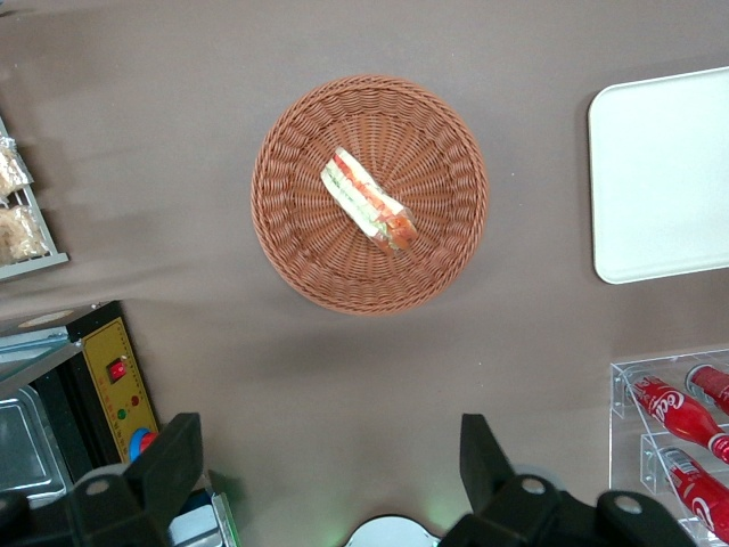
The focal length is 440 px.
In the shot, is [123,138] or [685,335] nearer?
[123,138]

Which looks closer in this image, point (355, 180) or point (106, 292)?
point (355, 180)

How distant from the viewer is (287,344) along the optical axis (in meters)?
0.646

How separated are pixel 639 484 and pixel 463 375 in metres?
0.349

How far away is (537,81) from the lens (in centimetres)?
56.6

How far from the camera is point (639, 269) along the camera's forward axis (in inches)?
24.49

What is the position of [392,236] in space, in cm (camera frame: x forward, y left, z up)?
(48.7, -2.7, 4.7)

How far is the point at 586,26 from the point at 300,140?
1.272 ft

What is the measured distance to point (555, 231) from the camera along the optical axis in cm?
61.1

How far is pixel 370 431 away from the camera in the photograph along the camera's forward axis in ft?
2.230

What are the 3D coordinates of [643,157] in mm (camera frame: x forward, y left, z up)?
(588, -369, 163)

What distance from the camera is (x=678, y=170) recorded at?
59.2cm

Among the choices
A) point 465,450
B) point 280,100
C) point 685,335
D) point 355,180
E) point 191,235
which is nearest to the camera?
point 465,450

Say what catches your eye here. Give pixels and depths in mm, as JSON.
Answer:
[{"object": "sandwich", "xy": [367, 199], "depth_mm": 496}, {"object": "cream tray", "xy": [661, 171], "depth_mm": 592}, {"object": "yellow panel", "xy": [115, 377], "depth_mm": 585}, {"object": "reddish-brown wicker basket", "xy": [297, 239], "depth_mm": 595}]

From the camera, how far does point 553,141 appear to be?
0.584m

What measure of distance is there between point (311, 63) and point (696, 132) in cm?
51.4

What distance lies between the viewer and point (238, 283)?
0.624 metres

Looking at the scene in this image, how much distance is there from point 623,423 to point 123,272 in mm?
777
